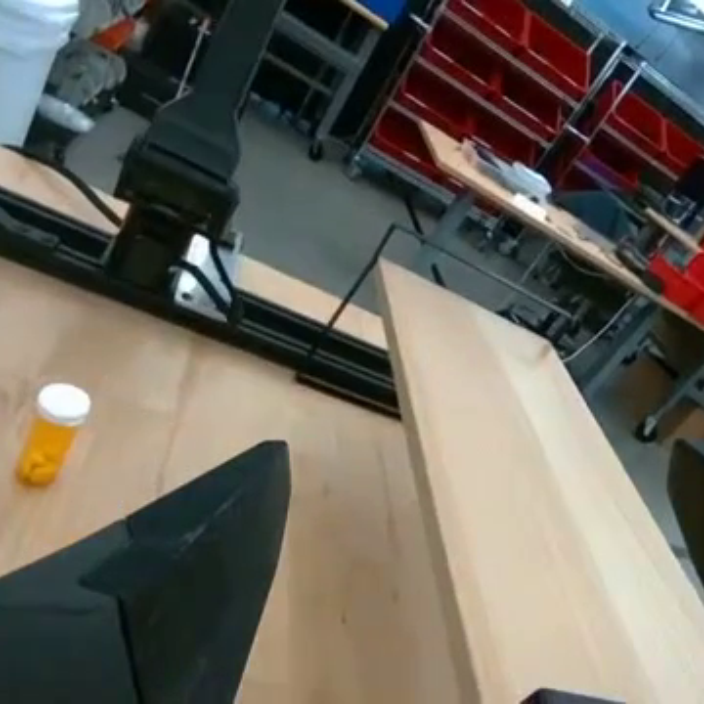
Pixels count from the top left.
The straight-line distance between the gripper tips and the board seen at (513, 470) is 27.5 centimeters.
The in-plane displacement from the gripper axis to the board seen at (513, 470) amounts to 4.6 centimeters right and 14.0 centimeters down.
